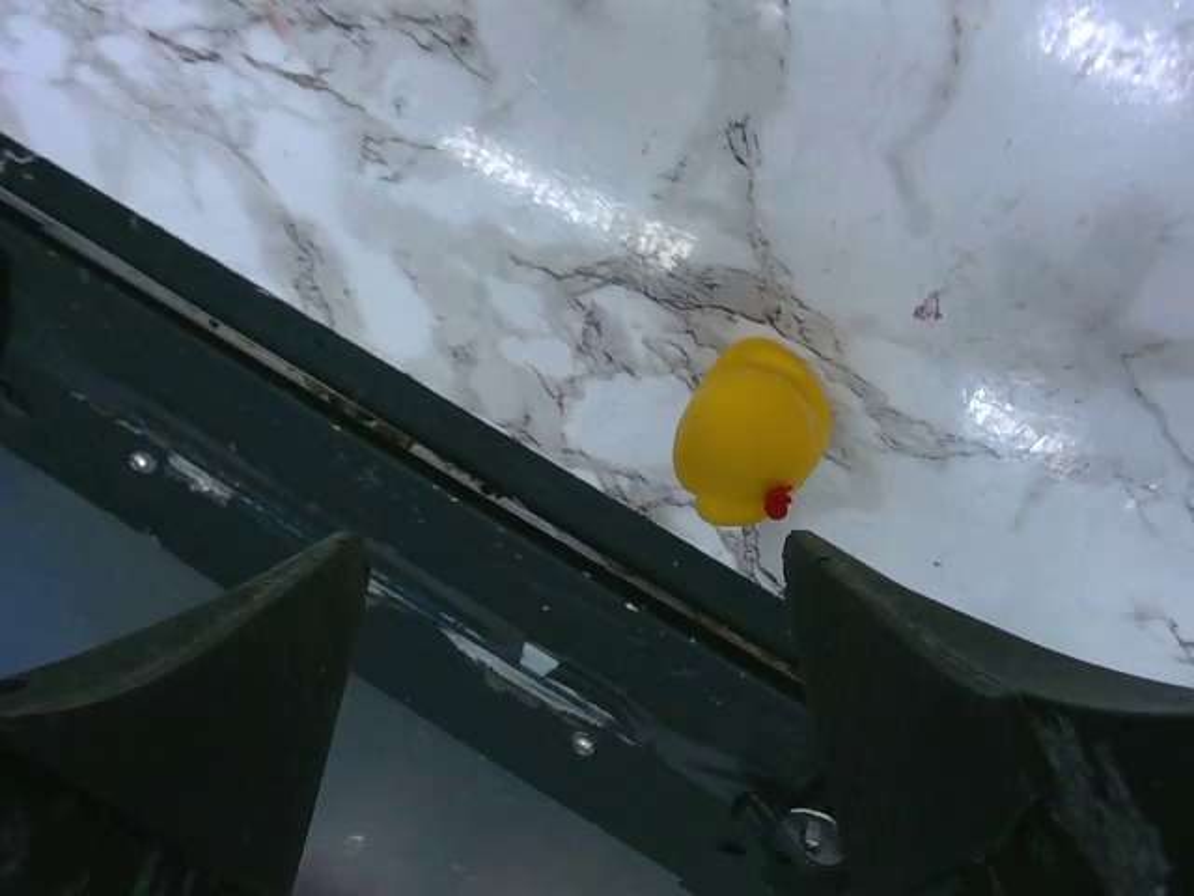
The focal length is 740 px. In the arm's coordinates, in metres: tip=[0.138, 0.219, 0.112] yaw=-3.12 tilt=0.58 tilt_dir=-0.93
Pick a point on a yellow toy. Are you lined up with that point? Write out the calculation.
Yellow toy: pixel (756, 424)
Where the gripper would land: (694, 394)
Gap right in the image ≈ 0.026 m
Gap up in the image ≈ 0.010 m, ignoring height (the point only appears below the landing spot because of the viewpoint)
Image right, in the arm's axes = (cos(yaw), sin(yaw)) = (cos(-3.12), sin(-3.12)) = (-1.000, -0.022)
Image up, in the arm's axes = (-sin(yaw), cos(yaw)) = (0.022, -1.000)
Move = gap right × image right + gap up × image up = 0.026 × (-1.000, -0.022) + 0.010 × (0.022, -1.000) = (-0.026, -0.011) m
New position = tip + move = (0.138, 0.219) + (-0.026, -0.011) = (0.112, 0.208) m
Distance to move = √((-0.026)² + (-0.011)²) = 0.028 m
Lined up (within 0.02 m)? 0.028 ≥ 0.02, so no
